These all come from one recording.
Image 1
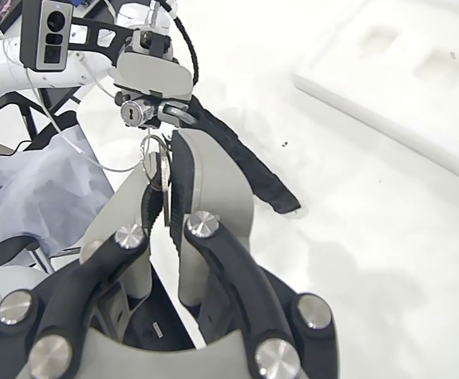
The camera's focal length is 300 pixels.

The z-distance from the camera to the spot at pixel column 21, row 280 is 42 centimeters.
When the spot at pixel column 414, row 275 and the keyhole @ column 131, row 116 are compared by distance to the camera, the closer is the keyhole @ column 131, row 116.
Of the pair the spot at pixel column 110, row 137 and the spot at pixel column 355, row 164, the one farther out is the spot at pixel column 110, row 137.
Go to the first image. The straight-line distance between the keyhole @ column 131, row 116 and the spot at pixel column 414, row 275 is 37 centimeters.
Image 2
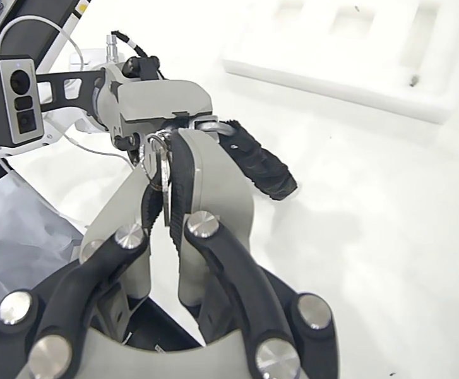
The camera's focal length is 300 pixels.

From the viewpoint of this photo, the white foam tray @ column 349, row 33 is 42 centimeters away.
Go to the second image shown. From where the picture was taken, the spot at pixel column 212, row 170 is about 10 centimeters away.
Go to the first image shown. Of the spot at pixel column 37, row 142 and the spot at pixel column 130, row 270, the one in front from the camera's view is the spot at pixel column 130, row 270.
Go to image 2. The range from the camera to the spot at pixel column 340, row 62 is 42 centimeters.
